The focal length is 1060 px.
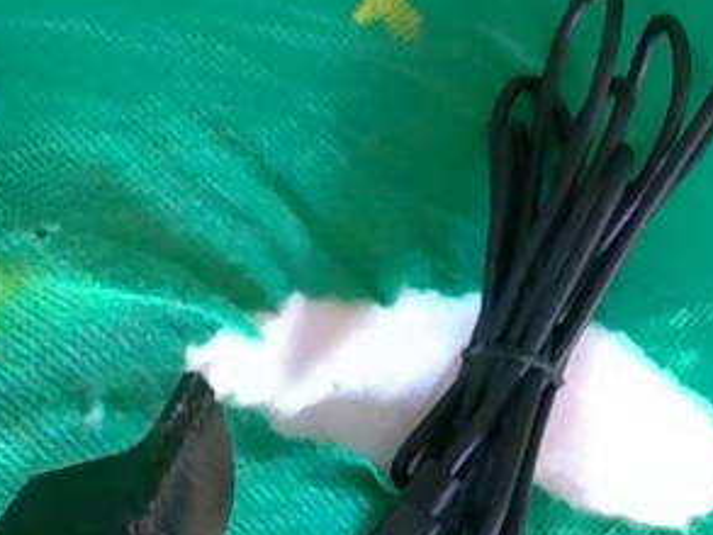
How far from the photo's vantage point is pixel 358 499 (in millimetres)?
182

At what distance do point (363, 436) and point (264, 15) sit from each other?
7.5 cm

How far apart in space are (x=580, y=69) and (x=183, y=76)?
7.2 cm

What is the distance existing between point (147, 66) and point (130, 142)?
0.044ft

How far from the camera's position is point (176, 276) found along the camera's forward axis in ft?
0.59

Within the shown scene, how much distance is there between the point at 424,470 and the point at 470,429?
0.034ft

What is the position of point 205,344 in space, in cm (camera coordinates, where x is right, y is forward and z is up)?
(-2.4, 18.0, -1.3)

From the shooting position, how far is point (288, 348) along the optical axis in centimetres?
18.3

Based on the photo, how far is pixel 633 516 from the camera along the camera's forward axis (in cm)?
19.2

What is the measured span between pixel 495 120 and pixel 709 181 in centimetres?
4.5

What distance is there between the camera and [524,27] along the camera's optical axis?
7.88 inches

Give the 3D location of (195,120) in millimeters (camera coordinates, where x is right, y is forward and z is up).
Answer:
(-26, 186, 24)

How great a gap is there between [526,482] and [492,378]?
1.9 centimetres

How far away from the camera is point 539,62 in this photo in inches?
7.85

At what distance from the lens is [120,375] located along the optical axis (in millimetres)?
177

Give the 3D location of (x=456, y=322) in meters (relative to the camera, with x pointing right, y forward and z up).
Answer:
(0.018, 0.190, -0.010)

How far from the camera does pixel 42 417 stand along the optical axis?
17.4cm

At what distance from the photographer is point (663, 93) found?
0.654 feet
